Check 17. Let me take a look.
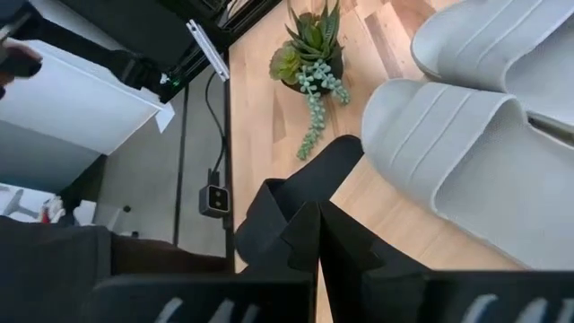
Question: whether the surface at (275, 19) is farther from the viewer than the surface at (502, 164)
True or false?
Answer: True.

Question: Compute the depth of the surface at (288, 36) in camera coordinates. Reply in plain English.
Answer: Its depth is about 58.9 cm.

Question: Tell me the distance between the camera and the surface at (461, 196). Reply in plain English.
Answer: Maybe 22.8 cm.

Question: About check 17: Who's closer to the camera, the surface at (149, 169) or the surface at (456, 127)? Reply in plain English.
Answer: The surface at (456, 127).

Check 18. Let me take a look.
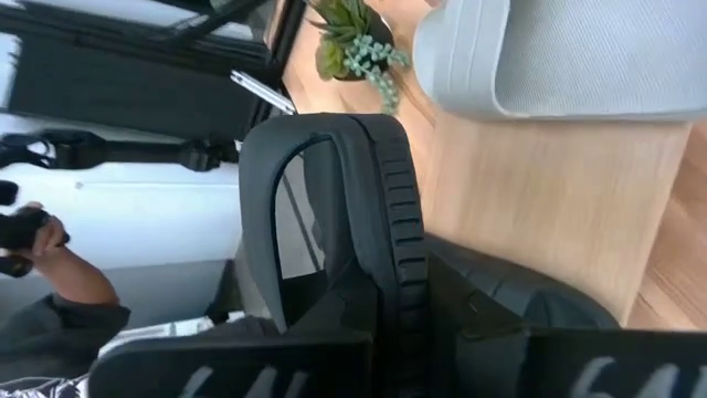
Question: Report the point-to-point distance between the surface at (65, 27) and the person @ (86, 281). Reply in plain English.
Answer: Close to 49.1 cm.

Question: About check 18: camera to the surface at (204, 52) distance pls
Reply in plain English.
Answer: Somewhere near 72.1 cm.

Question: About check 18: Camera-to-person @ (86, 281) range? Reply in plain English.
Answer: The camera is 74.6 cm from the person @ (86, 281).

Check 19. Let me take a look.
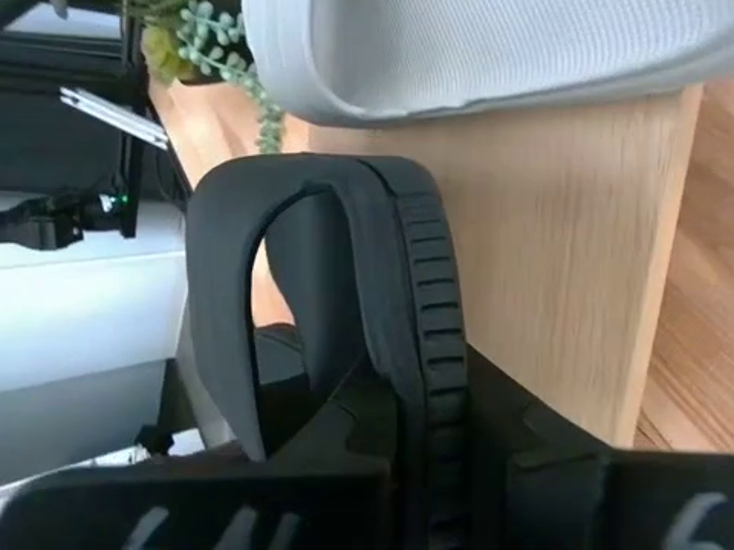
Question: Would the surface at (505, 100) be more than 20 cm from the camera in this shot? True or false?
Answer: False.

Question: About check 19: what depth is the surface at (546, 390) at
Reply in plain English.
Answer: Looks like 17.4 cm.

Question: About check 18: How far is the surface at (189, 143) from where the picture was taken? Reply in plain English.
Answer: It's about 88.1 cm away.

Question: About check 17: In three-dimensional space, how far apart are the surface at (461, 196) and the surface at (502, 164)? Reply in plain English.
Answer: Straight line: 3.8 cm.

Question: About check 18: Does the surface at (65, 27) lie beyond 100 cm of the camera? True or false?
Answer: False.

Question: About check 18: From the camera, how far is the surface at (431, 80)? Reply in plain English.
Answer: Somewhere near 31.8 cm.

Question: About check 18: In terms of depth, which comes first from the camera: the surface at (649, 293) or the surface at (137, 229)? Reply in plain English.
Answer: The surface at (649, 293) is nearer.

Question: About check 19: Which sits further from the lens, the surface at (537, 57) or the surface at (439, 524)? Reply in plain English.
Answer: It would be the surface at (537, 57).

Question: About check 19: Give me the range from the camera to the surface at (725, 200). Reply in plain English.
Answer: Depth: 16.3 cm.

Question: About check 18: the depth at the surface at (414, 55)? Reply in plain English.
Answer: The depth is 34.0 cm.

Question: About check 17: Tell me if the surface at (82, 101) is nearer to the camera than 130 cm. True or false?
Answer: False.

